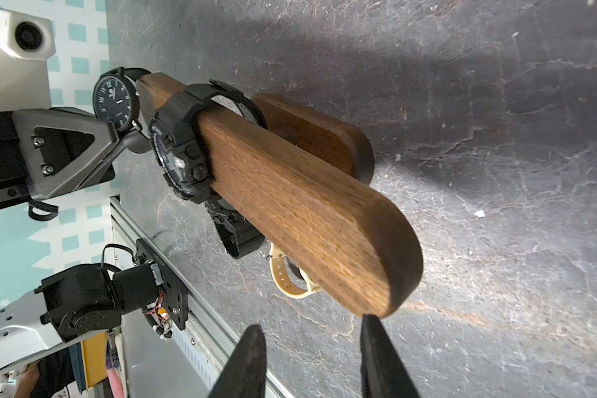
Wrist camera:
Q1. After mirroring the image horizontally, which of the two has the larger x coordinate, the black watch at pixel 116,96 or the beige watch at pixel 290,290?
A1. The black watch.

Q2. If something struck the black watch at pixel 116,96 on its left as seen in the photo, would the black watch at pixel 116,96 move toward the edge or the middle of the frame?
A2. The middle.

